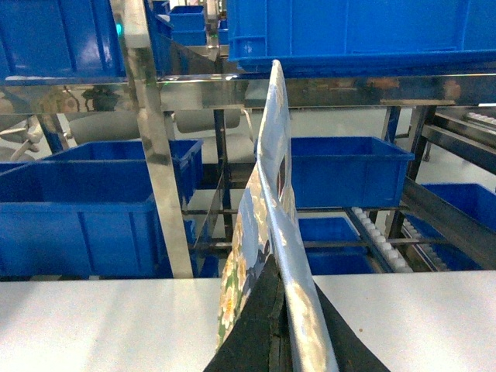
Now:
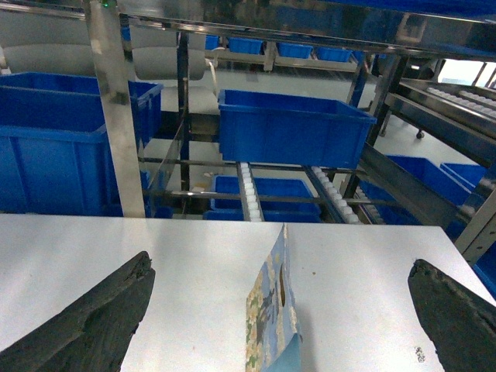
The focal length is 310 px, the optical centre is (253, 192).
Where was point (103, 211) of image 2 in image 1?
[155, 271]
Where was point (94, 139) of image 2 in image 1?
[145, 209]
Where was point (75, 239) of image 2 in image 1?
[132, 303]
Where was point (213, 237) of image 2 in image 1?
hidden
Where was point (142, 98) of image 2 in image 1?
[185, 158]
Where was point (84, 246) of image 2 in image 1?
[140, 310]
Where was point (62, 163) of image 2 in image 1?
[119, 231]
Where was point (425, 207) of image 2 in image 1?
[480, 245]
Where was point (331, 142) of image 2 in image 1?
[369, 182]
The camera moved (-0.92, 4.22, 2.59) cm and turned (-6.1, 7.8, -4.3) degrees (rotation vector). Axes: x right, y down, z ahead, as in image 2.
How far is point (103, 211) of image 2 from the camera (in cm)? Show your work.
Match in image 1: (155, 271)
Lens distortion: small
Corrected for the turn = (155, 271) rotated by (6.1, -7.8, 4.3) degrees = (104, 231)
Shift in y = 231 − 211 = 20 px
Pixels from centre = 231 − 192 = 39 px
Depth = (focal length × move down − pixels from centre × move ahead) / shift = (310 × 4.22 − 39 × 2.59) / 20 = (1308.2 − 101.01) / 20 = 1207.19 / 20 = 60.4 cm
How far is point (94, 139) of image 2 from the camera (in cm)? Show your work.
Match in image 1: (145, 209)
Lens distortion: small
Corrected for the turn = (145, 209) rotated by (6.1, -7.8, 4.3) degrees = (95, 166)
Shift in y = 166 − 139 = 27 px
Pixels from centre = 166 − 192 = -26 px
Depth = (focal length × move down − pixels from centre × move ahead) / shift = (310 × 4.22 − (-26) × 2.59) / 27 = (1308.2 − (-67.34)) / 27 = 1375.54 / 27 = 50.9 cm
